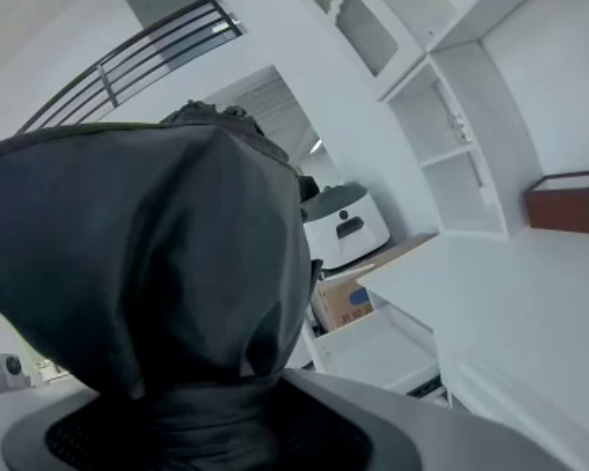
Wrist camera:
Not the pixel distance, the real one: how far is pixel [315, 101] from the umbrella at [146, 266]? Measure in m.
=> 2.02m
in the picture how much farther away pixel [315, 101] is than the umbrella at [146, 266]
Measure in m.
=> 1.74m
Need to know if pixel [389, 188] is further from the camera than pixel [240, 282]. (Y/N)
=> Y
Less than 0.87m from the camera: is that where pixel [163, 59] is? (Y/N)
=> N
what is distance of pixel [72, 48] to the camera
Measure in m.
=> 1.72m
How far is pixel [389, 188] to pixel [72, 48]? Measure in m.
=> 3.56m
